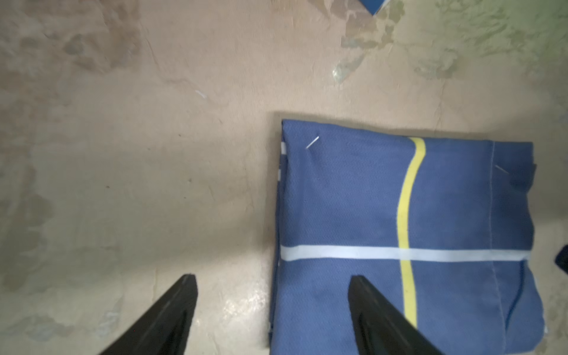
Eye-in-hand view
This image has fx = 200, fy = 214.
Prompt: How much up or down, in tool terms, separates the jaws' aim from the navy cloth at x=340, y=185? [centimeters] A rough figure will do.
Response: up by 1 cm

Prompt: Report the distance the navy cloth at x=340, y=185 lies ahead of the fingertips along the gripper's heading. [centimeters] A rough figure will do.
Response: 7 cm

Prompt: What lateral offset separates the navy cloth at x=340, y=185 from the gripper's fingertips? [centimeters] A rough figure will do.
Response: right by 5 cm

